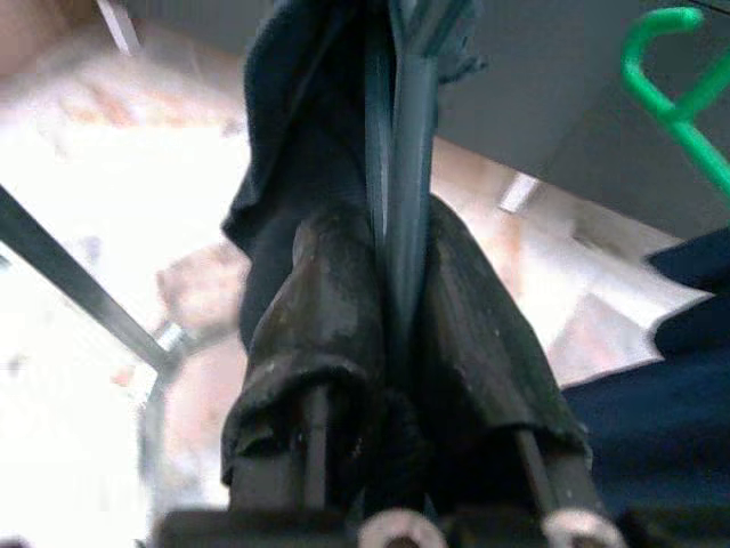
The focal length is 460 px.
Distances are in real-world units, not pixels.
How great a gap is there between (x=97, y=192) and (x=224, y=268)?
12.91 inches

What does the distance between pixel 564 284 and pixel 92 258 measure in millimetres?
947

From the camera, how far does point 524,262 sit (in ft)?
3.20

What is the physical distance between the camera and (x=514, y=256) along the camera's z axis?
982 millimetres

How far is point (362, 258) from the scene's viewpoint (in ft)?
0.22

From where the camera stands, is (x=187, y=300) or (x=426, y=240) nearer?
(x=426, y=240)

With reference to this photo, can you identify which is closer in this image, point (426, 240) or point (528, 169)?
point (426, 240)

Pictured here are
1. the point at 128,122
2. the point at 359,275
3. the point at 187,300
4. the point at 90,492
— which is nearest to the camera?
the point at 359,275

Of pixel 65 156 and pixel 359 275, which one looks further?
pixel 65 156

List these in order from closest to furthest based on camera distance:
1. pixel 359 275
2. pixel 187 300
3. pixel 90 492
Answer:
pixel 359 275
pixel 90 492
pixel 187 300

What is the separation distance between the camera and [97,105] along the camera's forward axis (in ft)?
3.47

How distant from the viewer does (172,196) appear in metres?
0.97

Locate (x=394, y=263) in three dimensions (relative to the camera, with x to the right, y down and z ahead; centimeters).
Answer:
(0.4, -0.1, 6.6)

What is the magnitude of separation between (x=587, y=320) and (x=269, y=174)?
0.94 m

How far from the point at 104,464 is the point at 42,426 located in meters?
0.12

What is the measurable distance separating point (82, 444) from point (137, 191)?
502mm

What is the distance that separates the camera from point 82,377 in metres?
0.78

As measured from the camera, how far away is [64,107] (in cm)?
104.7

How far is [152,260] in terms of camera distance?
89.5cm

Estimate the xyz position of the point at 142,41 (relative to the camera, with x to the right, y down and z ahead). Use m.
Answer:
(-0.558, -0.568, 1.148)

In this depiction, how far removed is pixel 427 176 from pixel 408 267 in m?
0.01

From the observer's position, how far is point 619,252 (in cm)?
101.0

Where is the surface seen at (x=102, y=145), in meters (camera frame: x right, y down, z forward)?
(-0.579, -0.270, 1.009)
